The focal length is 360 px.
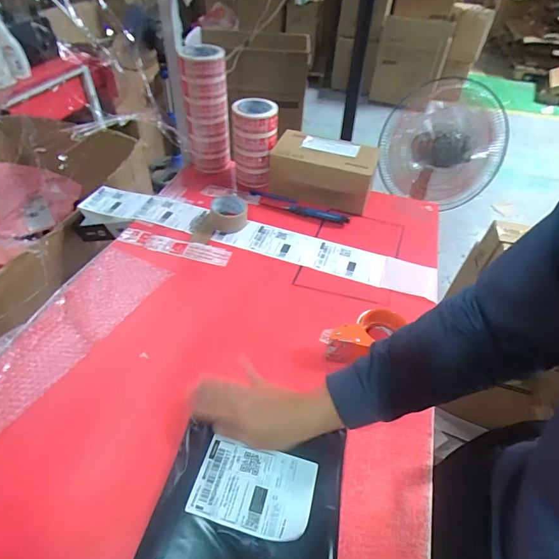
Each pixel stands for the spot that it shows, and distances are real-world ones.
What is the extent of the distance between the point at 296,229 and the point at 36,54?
152.2 cm

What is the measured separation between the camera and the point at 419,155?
4.681ft

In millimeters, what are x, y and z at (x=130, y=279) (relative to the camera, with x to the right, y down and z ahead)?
(-304, 0, 737)

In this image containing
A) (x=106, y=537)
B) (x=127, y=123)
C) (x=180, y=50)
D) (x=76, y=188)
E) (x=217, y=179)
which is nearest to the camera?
(x=106, y=537)

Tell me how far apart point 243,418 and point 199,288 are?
327 mm

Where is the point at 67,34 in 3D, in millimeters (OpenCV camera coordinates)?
(-872, -1007, 1503)

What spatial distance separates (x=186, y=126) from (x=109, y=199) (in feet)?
0.897

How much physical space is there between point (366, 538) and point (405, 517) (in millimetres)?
59

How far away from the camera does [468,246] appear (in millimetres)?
2459

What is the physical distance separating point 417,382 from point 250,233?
0.545 metres

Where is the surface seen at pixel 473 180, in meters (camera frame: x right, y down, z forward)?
(0.736, -0.377, 1.393)

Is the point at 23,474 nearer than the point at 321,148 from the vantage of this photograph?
Yes

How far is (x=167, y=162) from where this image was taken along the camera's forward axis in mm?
2392

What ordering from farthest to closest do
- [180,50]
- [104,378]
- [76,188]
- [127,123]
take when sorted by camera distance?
[127,123] > [76,188] > [180,50] > [104,378]

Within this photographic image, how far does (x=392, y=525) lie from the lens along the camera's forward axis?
0.462m

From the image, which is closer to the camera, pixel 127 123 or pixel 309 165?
pixel 309 165

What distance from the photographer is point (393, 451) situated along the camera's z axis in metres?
0.526

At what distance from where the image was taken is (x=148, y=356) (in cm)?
61.3

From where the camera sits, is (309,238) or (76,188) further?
(76,188)

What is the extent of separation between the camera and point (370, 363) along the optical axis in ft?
1.406

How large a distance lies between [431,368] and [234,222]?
1.918 ft

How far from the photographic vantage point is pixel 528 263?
0.305m

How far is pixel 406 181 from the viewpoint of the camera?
149.3cm
